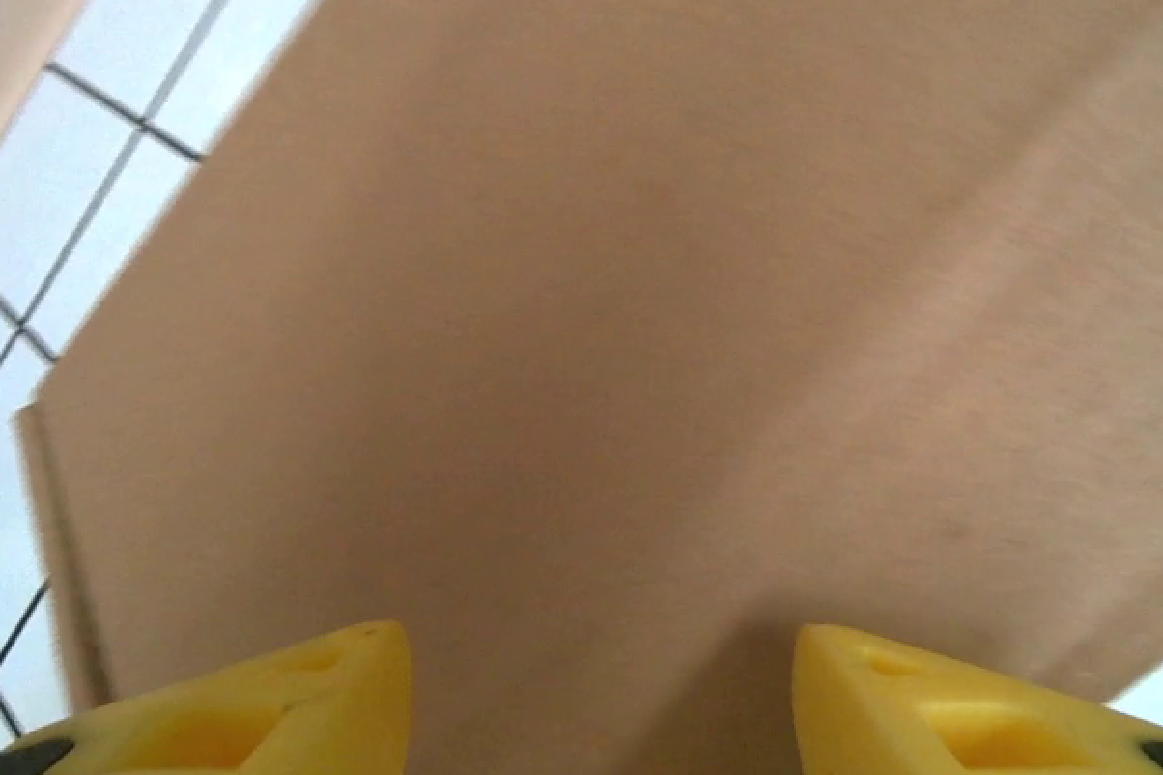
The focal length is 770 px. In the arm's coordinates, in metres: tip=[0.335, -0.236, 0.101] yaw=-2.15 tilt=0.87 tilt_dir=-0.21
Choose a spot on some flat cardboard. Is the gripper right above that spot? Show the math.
Flat cardboard: pixel (652, 263)
Going straight down, the gripper lands at: (656, 659)
Error right in the picture ≈ 0.002 m
Error up in the picture ≈ 0.062 m
Picture right, in the arm's axes = (cos(yaw), sin(yaw)) = (cos(-2.15), sin(-2.15)) = (-0.547, -0.837)
Picture up, in the arm's axes = (-sin(yaw), cos(yaw)) = (0.837, -0.547)
Move = error right × picture right + error up × picture up = 0.002 × (-0.547, -0.837) + 0.062 × (0.837, -0.547) = (0.051, -0.036) m
Target = tip + move = (0.335, -0.236) + (0.051, -0.036) = (0.386, -0.272) m
Distance to move = √(0.051² + (-0.036)²) = 0.062 m
Lined up (within 0.02 m)? 0.062 ≥ 0.02, so no
